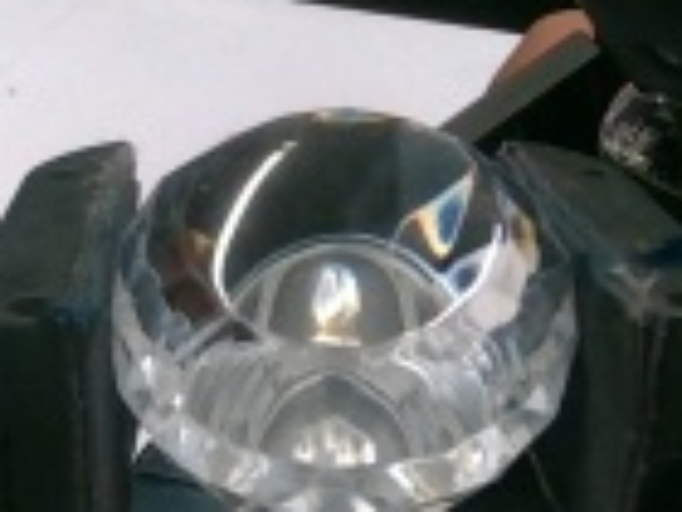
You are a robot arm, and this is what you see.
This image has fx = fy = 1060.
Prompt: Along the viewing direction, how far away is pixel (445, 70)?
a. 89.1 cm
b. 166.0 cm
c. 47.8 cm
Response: c

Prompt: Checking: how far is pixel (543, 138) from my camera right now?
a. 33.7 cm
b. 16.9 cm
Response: b

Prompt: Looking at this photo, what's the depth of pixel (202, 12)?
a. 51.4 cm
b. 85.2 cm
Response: a

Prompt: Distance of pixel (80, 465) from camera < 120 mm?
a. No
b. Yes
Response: b

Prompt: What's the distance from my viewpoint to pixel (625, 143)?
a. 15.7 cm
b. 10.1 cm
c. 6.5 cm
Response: a

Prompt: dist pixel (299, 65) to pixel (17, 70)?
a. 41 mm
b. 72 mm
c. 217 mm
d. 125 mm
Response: d

